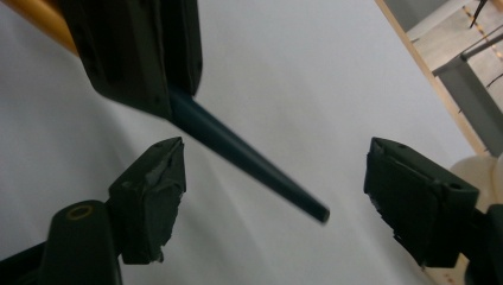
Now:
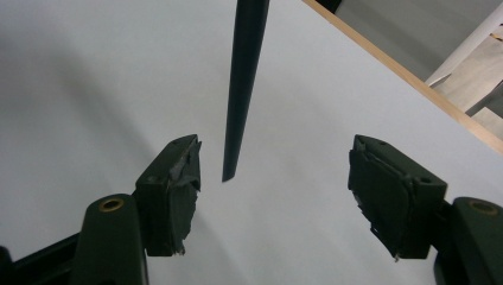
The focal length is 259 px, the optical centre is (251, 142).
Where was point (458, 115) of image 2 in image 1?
[426, 72]
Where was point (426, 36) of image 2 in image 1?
out of view
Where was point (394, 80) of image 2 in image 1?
[380, 19]
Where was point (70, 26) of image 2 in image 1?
out of view
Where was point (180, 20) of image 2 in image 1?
out of view
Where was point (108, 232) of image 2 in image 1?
on the gripper
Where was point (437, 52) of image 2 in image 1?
[415, 11]
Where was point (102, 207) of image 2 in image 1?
on the gripper
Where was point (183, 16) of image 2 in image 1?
out of view
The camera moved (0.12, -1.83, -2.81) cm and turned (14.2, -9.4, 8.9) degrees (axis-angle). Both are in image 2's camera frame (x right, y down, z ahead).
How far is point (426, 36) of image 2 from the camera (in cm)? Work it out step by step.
In image 1: out of view, so can't triangulate
Estimated depth ≈ 137.9 cm
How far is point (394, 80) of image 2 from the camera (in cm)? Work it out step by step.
In image 1: (380, 19)
Lens distortion: small
Without the rotation = (380, 19) rotated by (-14.2, 9.4, -8.9) degrees = (406, 62)
Shift in y = 62 - 80 = -18 px
Pixels from centre = 62 - 142 = -80 px
Depth = (focal length * move down - pixels from centre * move ahead) / shift = (259 * (-1.83) - (-80) * (-2.81)) / (-18) = (-473.97 - 224.8) / (-18) = -698.77 / (-18) = 38.8 cm
